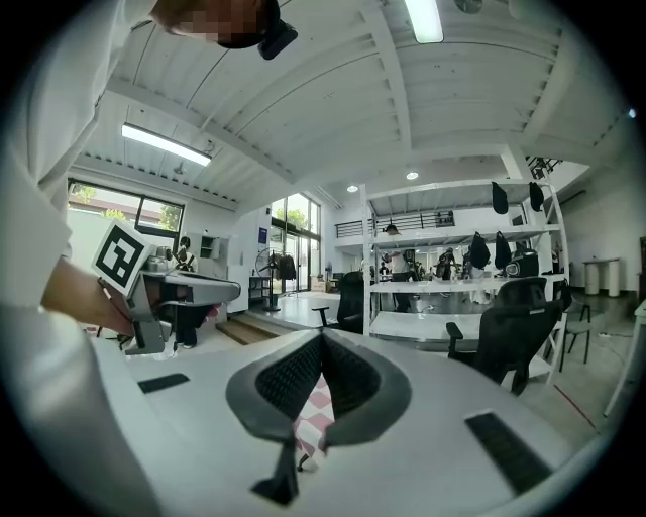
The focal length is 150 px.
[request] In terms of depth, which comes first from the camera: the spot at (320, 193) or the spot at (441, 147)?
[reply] The spot at (441, 147), by the look of it.
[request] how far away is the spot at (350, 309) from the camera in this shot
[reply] Roughly 1.76 m from the viewpoint.
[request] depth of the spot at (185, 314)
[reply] It's roughly 0.16 m from the lens.
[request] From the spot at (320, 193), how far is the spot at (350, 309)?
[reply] Roughly 5.48 m.
